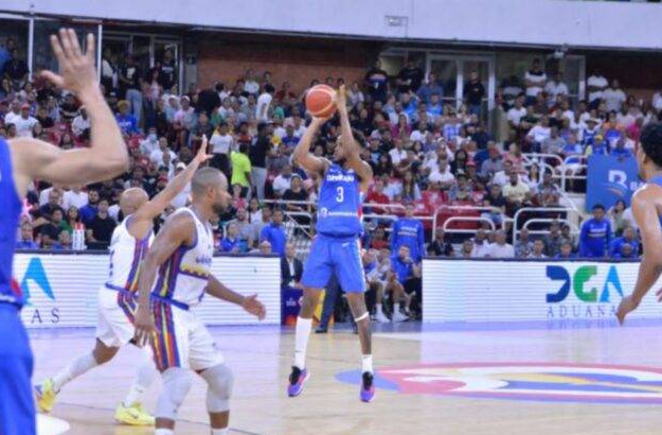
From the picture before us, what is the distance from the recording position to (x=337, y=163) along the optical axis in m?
13.0

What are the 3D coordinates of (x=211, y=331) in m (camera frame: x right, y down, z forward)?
(-1.77, 1.68, 20.29)

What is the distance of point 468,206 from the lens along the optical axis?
26486mm

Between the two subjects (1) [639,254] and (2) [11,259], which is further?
(1) [639,254]

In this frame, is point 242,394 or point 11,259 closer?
point 11,259

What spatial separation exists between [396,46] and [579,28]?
4470mm

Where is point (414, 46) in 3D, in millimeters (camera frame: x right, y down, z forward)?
(2075, -4242, 34162)

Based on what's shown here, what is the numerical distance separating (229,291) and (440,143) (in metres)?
19.9

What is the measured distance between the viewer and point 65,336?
60.4ft

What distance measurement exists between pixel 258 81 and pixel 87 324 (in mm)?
12746

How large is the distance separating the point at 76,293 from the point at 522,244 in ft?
29.9

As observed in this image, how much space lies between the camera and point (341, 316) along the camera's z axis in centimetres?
2309

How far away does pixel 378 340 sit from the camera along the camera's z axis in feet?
63.8

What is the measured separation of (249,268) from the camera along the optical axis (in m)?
21.5

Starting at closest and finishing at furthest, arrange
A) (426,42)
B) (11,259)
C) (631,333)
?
(11,259)
(631,333)
(426,42)

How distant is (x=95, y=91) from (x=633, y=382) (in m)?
10.5

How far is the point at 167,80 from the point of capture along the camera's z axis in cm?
2897

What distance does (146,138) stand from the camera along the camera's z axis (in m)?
26.0

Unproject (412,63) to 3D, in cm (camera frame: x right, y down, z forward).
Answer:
(201, -380, 3394)

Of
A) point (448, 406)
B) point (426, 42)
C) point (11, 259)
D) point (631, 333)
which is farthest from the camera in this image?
point (426, 42)

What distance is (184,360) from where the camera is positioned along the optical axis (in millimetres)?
8318

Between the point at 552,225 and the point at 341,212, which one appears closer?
the point at 341,212

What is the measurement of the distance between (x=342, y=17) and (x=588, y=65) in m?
8.38
